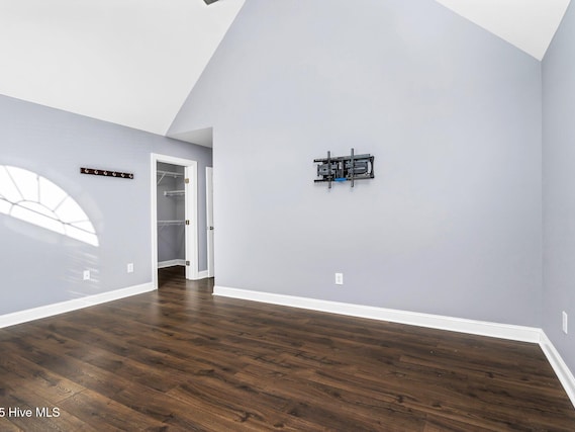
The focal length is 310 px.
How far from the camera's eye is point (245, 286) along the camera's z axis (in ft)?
13.2

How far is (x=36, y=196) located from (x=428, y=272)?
4142mm

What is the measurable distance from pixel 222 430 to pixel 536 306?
8.56 feet

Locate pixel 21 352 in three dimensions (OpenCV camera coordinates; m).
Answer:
(-2.15, 1.10, 2.53)

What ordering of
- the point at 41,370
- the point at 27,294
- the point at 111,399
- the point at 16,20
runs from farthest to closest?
the point at 27,294, the point at 16,20, the point at 41,370, the point at 111,399

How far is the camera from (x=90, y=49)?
3212 mm

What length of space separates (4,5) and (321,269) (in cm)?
368

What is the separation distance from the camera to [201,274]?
5319mm

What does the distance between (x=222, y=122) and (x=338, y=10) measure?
1.91 meters

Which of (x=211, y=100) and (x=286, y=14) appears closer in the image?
(x=286, y=14)

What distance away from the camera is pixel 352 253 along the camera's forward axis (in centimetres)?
329

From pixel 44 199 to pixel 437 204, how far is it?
162 inches

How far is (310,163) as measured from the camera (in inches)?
139

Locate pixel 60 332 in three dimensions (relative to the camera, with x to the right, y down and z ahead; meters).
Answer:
(-2.16, 1.11, 2.97)

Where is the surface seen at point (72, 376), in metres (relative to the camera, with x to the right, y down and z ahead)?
(-1.47, 1.10, 2.13)

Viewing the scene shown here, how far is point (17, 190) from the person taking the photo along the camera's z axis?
10.6 ft

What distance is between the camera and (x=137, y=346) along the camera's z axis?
2604mm

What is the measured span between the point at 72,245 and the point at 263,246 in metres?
2.25

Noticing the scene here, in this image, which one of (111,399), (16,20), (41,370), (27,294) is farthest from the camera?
(27,294)

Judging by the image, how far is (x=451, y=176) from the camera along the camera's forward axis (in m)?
2.81

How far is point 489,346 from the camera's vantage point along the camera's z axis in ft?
8.21

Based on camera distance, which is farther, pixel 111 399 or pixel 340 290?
pixel 340 290

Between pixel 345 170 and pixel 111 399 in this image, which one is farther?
pixel 345 170
